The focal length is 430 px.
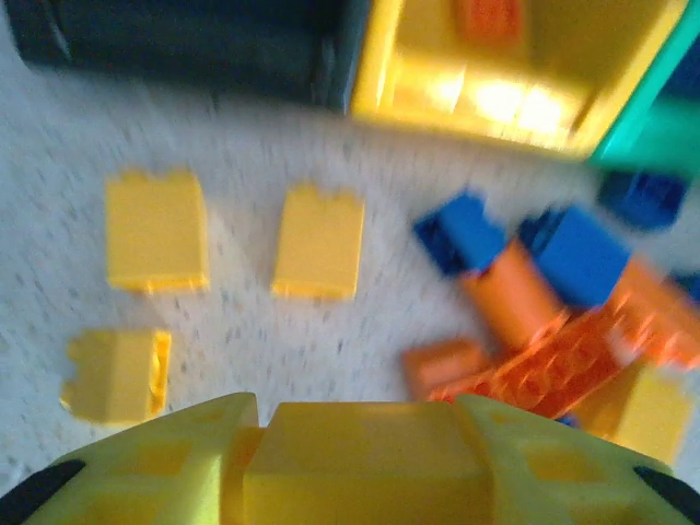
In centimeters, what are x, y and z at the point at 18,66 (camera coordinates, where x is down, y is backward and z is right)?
(-8.2, -17.6, -13.8)

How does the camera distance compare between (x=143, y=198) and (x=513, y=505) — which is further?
(x=143, y=198)

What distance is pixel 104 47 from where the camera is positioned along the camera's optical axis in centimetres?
15.2

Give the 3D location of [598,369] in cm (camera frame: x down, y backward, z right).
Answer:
(5.0, -19.6, 11.6)

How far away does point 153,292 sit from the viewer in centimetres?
17.5

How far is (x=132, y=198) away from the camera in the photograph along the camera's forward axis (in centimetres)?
14.9

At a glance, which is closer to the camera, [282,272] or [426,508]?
[426,508]

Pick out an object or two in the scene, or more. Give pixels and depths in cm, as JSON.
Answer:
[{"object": "held yellow brick", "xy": [366, 476], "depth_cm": 6.5}]

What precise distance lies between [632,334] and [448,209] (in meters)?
0.112

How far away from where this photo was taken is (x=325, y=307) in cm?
19.1

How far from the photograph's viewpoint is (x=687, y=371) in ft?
0.767

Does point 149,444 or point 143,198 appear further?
point 143,198

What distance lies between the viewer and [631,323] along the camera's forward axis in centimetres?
20.0

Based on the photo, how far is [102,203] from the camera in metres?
0.176

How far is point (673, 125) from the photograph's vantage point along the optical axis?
0.653ft

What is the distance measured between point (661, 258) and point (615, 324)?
0.073 m

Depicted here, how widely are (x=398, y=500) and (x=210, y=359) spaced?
13.0cm

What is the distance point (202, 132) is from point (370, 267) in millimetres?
97
